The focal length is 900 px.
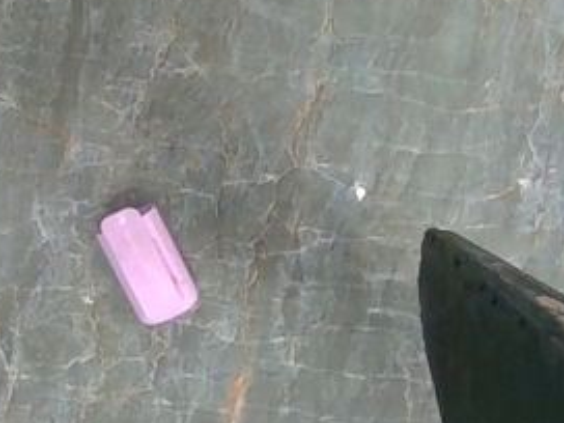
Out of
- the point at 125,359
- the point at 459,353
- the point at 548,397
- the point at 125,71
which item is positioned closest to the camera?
the point at 548,397

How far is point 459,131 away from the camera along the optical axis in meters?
0.326

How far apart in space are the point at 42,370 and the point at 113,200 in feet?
0.235

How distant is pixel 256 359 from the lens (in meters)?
0.342

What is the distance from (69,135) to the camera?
1.023ft

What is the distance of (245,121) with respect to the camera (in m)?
0.317

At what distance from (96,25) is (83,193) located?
2.38 inches

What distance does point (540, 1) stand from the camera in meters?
0.317

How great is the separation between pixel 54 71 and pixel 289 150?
0.287 feet

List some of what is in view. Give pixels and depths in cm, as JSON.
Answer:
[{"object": "loose pink cap", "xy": [150, 264], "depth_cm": 31.0}]

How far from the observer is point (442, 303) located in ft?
0.460

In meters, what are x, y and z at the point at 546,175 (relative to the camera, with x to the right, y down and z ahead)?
(0.093, -0.014, 0.334)

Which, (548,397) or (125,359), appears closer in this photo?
(548,397)

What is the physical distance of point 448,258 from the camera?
0.452 ft

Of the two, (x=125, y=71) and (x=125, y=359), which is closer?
(x=125, y=71)

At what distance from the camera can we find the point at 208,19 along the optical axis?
0.306 metres

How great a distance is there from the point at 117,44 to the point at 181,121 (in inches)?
1.39

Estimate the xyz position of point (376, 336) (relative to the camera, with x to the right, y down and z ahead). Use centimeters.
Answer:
(3.3, 4.6, 34.4)
